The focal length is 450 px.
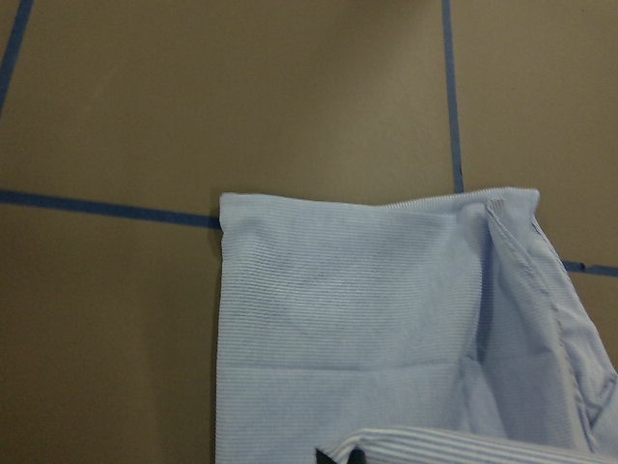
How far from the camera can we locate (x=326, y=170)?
38.8 cm

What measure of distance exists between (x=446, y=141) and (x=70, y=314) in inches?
13.87

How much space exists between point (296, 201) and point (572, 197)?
0.978 ft

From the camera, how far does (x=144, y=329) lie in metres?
0.32

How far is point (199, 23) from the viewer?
401mm

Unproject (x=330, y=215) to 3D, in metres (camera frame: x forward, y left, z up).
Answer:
(0.359, -0.017, 0.016)

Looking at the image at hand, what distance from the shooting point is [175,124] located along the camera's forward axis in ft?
1.21

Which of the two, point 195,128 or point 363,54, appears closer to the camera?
point 195,128

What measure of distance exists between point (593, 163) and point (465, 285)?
236mm

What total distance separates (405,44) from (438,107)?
74 mm

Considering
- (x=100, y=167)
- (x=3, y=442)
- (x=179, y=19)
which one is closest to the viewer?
(x=3, y=442)

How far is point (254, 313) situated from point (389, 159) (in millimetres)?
187

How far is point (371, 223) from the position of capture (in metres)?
0.37

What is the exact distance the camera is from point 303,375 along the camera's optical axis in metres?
0.33

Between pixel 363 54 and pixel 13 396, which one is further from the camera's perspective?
pixel 363 54

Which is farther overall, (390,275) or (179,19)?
(179,19)

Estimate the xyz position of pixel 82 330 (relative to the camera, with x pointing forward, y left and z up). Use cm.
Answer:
(30.6, 15.5, -6.5)

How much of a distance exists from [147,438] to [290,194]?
0.675ft

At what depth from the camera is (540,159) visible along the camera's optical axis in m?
0.46

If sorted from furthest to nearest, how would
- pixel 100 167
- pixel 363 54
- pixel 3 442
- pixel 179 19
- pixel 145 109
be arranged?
pixel 363 54 → pixel 179 19 → pixel 145 109 → pixel 100 167 → pixel 3 442

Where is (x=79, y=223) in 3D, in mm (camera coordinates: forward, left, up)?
(323, 165, 8)

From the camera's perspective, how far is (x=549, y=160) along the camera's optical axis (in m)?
0.47

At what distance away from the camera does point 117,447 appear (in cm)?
29.4
